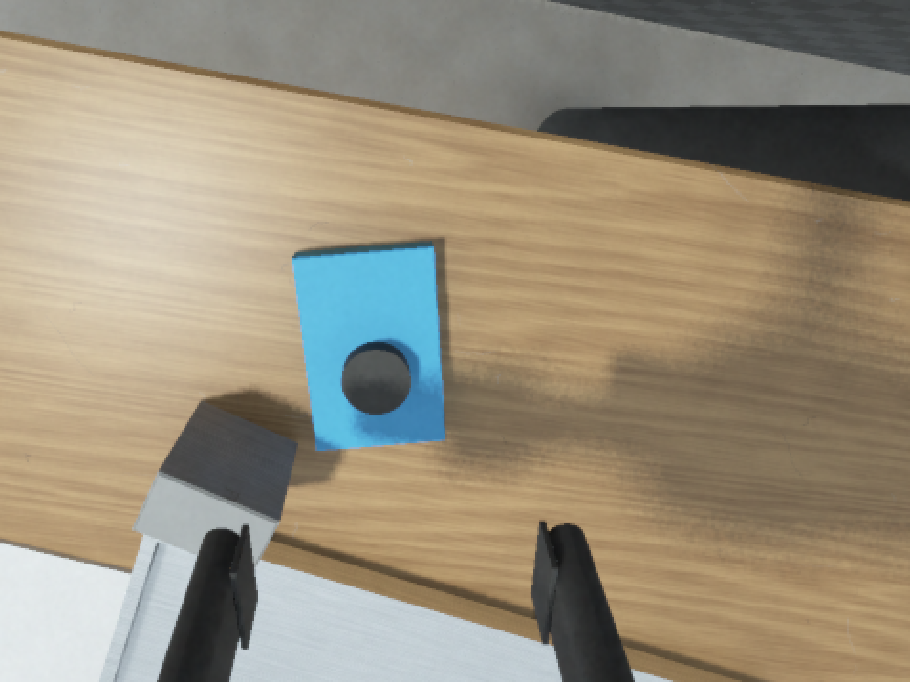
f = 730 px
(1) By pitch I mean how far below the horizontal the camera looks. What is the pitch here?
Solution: 72°
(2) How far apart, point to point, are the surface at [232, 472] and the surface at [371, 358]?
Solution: 5.5 centimetres
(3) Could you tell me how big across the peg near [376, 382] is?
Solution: 2.2 centimetres
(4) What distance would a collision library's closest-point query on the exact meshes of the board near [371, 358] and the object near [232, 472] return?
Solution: 0.7 centimetres
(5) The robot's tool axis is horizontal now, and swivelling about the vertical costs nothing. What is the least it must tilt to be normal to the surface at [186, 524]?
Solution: 90°
